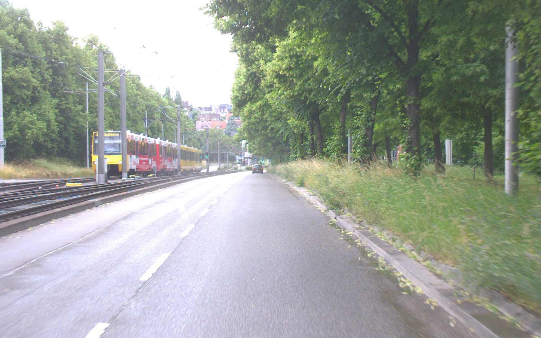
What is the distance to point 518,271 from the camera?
790 cm

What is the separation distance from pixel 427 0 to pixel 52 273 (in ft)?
35.4

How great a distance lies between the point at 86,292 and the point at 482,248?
4.26 m

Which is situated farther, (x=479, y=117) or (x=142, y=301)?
(x=479, y=117)

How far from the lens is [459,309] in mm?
9067

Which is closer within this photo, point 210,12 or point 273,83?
point 210,12

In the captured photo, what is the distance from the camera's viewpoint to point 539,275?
7916mm

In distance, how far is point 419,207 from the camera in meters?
15.2

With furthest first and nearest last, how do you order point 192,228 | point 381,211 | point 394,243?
point 192,228 > point 381,211 > point 394,243

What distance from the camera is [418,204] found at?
1573cm

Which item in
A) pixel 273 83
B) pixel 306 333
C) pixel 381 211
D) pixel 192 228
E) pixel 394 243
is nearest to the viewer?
pixel 306 333

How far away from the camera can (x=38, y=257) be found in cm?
1392

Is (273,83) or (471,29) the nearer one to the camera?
(471,29)

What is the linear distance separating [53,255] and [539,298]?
8.54 m

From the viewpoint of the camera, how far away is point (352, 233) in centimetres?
1908

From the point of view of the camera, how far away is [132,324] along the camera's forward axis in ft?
28.8

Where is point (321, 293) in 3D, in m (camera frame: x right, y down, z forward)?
(0.58, 1.40, 10.63)

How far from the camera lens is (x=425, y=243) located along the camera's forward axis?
44.6 ft

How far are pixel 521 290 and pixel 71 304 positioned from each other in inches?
177

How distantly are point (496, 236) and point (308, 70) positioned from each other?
105ft

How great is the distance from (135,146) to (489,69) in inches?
1450

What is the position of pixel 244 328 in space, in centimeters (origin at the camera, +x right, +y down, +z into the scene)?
(-22, 145, 864)

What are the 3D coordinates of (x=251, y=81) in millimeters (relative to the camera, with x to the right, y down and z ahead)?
(-918, -4465, 51674)
